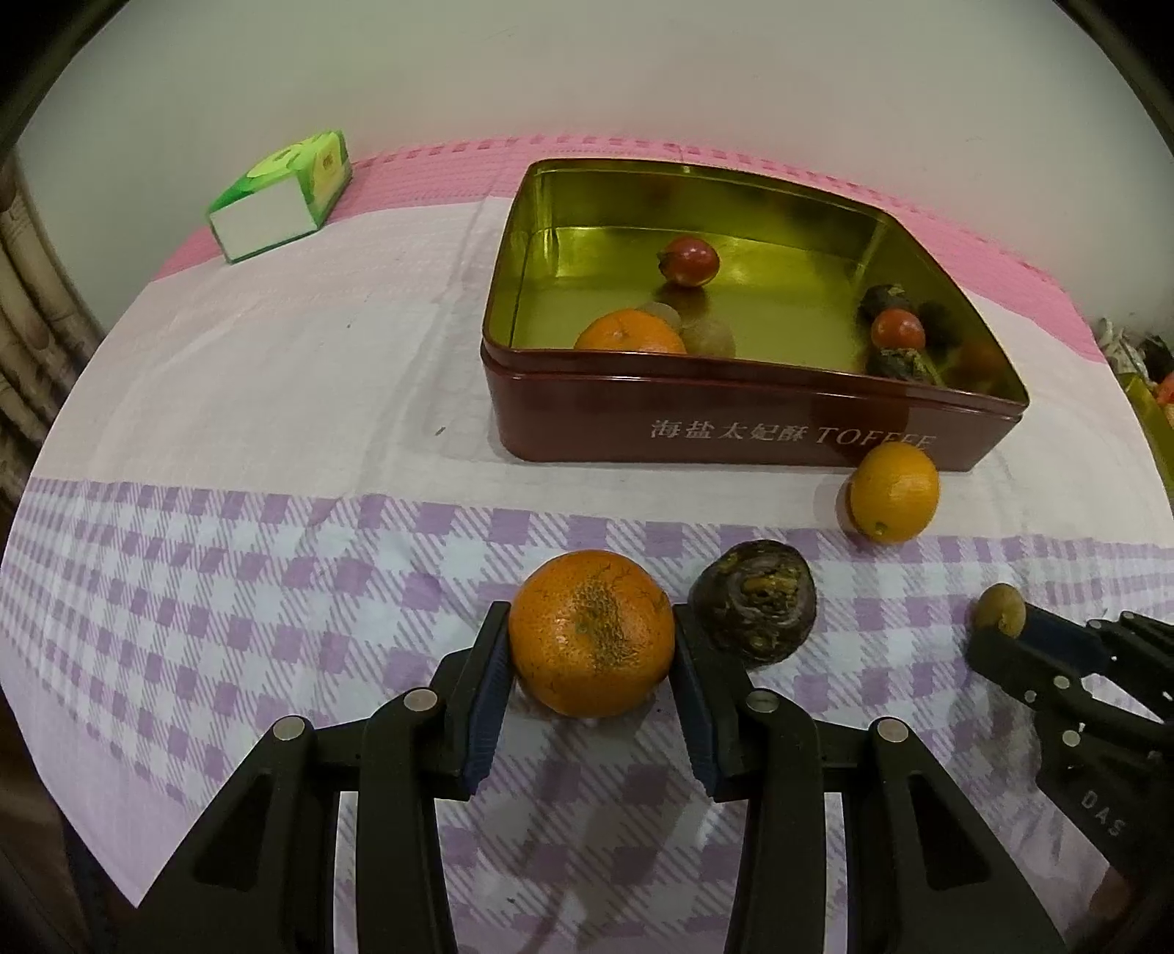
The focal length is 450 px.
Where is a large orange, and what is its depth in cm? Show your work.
Location: (588, 617)
Edge pixels: (509, 634), (673, 634)
Size in the image = 673 - 509 = 164 px
Actual size: about 3.8 cm
Distance from the camera = focal length * actual size / size in the image = 450 * 3.8 / 164 = 10.4 cm
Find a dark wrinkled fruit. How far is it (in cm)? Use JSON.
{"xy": [752, 601], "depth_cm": 11.5}
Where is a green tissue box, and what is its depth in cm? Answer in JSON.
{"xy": [283, 200], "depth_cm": 22.9}
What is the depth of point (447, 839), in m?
0.099
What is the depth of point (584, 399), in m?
0.133
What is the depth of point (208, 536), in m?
0.141
